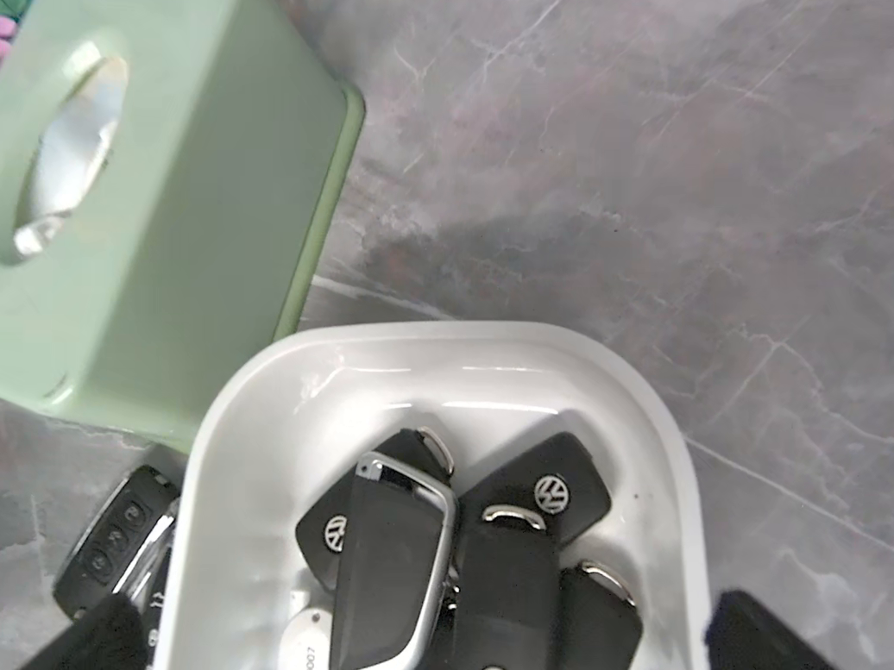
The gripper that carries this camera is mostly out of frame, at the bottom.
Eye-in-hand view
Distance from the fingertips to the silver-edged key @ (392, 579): 0.119 meters.
